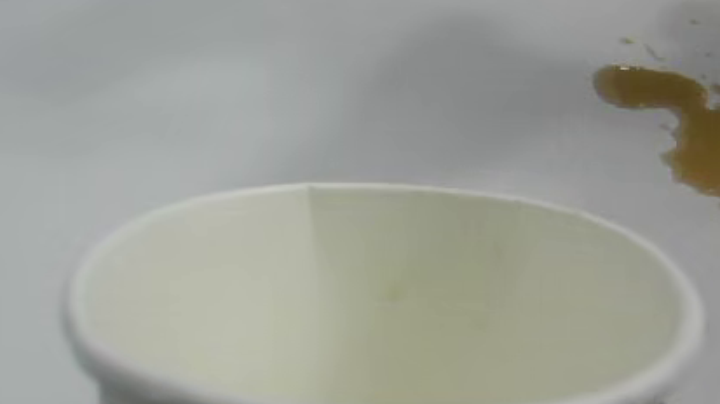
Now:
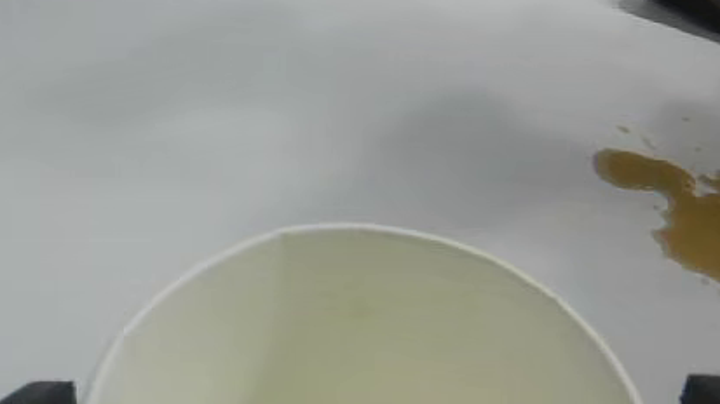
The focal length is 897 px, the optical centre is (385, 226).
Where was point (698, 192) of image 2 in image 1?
[711, 104]
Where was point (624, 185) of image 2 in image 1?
[629, 105]
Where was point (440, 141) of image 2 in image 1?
[426, 76]
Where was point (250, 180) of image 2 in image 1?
[222, 141]
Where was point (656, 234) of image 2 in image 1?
[666, 156]
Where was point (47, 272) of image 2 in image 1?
[11, 267]
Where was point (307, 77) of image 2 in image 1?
[280, 19]
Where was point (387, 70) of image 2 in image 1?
[366, 2]
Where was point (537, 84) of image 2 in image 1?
out of view
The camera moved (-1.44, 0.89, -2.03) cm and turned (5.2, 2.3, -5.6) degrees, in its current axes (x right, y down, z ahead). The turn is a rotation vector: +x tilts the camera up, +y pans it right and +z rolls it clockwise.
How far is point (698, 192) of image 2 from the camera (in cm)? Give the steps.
In image 1: (711, 104)
Lens distortion: small
With the camera's turn undone = (711, 104) rotated by (-5.2, -2.3, 5.6) degrees = (675, 217)
Shift in y = 217 - 192 = 25 px
Pixels from centre = 217 - 226 = -9 px
Depth = (focal length * move down - pixels from centre * move ahead) / shift = (897 * 0.89 - (-9) * (-2.03)) / 25 = (798.33 - 18.27) / 25 = 780.06 / 25 = 31.2 cm
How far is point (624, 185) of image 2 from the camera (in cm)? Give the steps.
In image 1: (629, 105)
Lens distortion: small
With the camera's turn undone = (629, 105) rotated by (-5.2, -2.3, 5.6) degrees = (596, 210)
Shift in x = 596 - 624 = -28 px
Pixels from centre = 596 - 385 = 211 px
Depth = (focal length * move right - pixels from centre * move ahead) / shift = (897 * (-1.44) - 211 * (-2.03)) / (-28) = (-1291.68 - (-428.33)) / (-28) = -863.35 / (-28) = 30.8 cm
